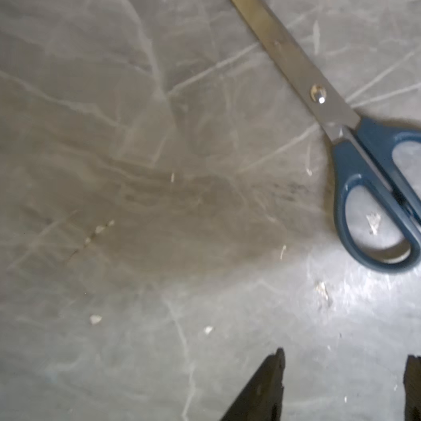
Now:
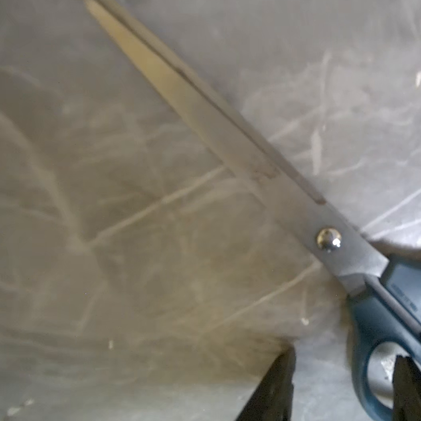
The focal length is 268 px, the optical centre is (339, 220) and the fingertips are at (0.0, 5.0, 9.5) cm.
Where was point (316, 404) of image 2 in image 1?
[317, 251]
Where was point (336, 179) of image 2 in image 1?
[330, 58]
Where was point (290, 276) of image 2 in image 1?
[299, 132]
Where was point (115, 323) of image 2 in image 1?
[177, 159]
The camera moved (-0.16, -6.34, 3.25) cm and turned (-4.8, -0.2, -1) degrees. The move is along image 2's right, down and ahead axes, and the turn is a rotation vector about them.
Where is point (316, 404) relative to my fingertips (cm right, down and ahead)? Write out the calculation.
Same point in image 1: (317, 251)
Lens distortion: small
With the camera's turn undone = (317, 251) rotated by (4.8, 0.2, 1) degrees = (318, 228)
Disparity in y = 228 - 404 = -176 px
Pixels from centre = 228 - 220 = 8 px
Depth = (focal length × move down - pixels from centre × move ahead) / disparity = (268 × (-6.34) - 8 × 3.25) / (-176) = (-1699.12 - 26) / (-176) = -1725.12 / (-176) = 9.8 cm
Right of the camera ≈ -0.9 cm
Down from the camera ≈ 6.3 cm
Offset = (right, down, depth) - fingertips = (-0.9, 6.3, 9.8) - (0.0, 5.0, 9.5) = (-0.9, 1.3, 0.3) cm
Would closing now pinch that exact spot? maybe
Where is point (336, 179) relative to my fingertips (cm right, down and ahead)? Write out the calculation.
Same point in image 1: (330, 58)
Lens distortion: small, but non-square pixels can throw off triangulation
Depth ≈ 7.6 cm
Right of the camera = (x - centre x) × depth / focal length = (336 - 339) × 7.6 / 268 = -0.1 cm
Down from the camera = (y - centre y) × depth / focal length = (179 - 220) × 7.6 / 268 = -1.2 cm
Offset = (right, down, depth) - fingertips = (-0.1, -1.2, 7.6) - (0.0, 5.0, 9.5) = (-0.1, -6.2, -1.9) cm
Would closing now pinch that exact spot? no
